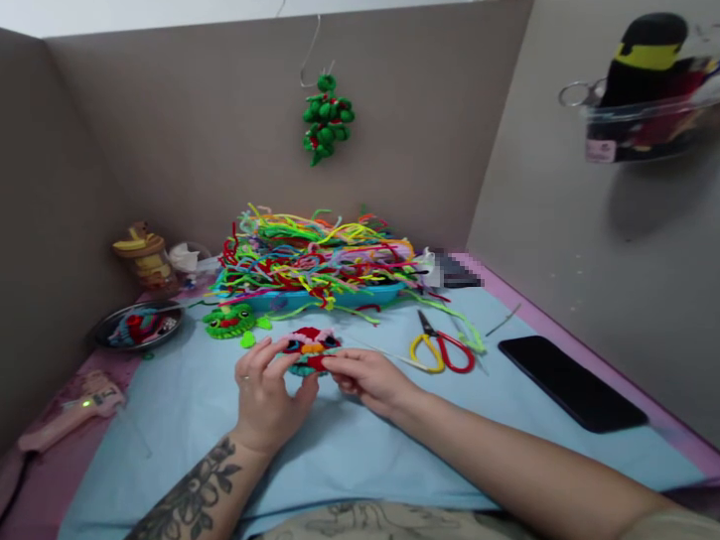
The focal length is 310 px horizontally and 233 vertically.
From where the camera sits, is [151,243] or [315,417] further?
[151,243]

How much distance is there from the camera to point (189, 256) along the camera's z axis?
0.639 meters

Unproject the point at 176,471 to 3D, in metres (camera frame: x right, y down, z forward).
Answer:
(-0.201, 0.291, 0.326)

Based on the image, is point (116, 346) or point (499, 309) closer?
point (116, 346)

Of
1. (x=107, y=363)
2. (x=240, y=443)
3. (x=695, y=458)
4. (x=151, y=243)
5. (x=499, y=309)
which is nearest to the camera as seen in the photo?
(x=240, y=443)

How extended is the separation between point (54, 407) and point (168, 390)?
15.5 cm

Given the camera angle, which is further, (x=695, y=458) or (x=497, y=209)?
(x=497, y=209)

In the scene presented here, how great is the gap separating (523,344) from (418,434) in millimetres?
272

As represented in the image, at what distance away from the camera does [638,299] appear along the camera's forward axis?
461 mm

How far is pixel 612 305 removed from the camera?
48.9 centimetres

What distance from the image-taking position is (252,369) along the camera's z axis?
317 mm

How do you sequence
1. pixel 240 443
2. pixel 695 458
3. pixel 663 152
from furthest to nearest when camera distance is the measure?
1. pixel 695 458
2. pixel 663 152
3. pixel 240 443

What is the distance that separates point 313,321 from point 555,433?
0.362 m

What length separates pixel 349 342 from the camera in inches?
20.84

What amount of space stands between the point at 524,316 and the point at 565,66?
52.2cm

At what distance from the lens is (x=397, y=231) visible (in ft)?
2.560

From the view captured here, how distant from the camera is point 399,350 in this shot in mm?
514

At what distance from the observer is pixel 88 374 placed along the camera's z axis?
1.366 feet

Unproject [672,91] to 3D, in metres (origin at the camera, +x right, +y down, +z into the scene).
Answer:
(0.262, -0.206, 0.308)

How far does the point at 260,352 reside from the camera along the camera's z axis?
0.331 meters

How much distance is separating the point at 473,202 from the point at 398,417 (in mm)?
622

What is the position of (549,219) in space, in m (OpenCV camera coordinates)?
(0.301, -0.114, 0.569)

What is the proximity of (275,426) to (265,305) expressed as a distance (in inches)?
11.63
